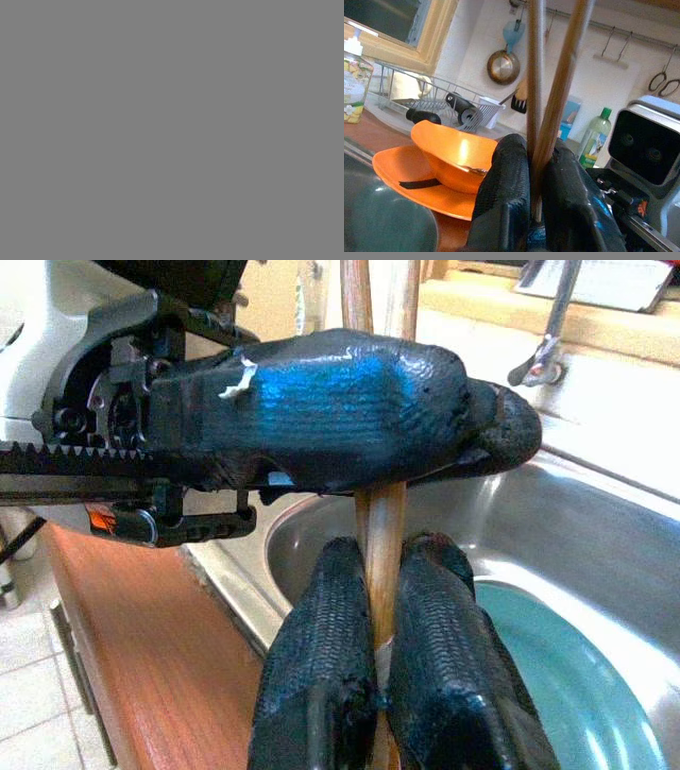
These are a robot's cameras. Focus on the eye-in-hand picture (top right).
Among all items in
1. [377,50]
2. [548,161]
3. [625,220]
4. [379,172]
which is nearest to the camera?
[548,161]

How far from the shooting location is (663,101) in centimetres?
14.0

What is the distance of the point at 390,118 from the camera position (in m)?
0.478

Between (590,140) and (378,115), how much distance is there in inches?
23.76

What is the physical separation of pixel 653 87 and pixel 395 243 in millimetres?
872

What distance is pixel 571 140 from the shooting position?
845 millimetres

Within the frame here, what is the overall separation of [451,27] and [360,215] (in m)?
0.703

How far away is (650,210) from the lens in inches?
5.32

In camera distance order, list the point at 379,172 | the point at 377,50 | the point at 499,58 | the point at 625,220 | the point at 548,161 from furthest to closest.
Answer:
1. the point at 499,58
2. the point at 377,50
3. the point at 379,172
4. the point at 625,220
5. the point at 548,161

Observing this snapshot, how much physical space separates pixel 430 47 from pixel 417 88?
27.8 cm

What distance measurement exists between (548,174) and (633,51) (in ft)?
2.836

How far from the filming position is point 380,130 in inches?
17.33

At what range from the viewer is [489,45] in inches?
36.06

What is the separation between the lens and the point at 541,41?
0.067m

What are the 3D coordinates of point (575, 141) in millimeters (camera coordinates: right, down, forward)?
(247, 62, 845)

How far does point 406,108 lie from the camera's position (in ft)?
1.631

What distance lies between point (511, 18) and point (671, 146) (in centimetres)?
89.8

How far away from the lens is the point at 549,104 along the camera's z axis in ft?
0.224

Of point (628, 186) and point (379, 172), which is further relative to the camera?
point (379, 172)

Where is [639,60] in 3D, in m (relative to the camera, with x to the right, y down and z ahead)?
(0.459, -0.235, 0.766)

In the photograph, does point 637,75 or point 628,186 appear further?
point 637,75

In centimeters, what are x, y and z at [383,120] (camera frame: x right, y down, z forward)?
(-28.4, -1.1, 45.8)

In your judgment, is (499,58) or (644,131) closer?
(644,131)
